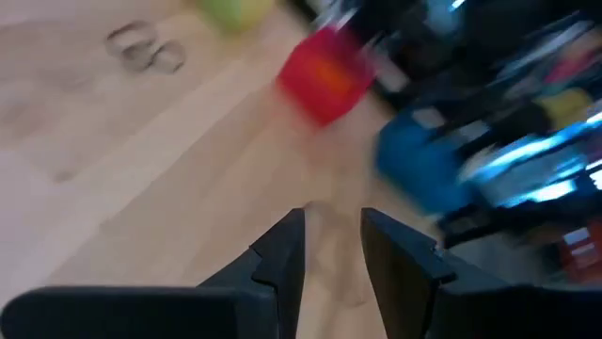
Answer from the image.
The actual distance between the table at (x=332, y=239) and the spot at (x=310, y=21) is close to 46.1 cm.
The actual distance between the spot at (x=354, y=249) and the spot at (x=171, y=282) is close to 23.9 cm.
The actual distance between the spot at (x=336, y=244) and the spot at (x=206, y=142) is close to 20.6 cm.
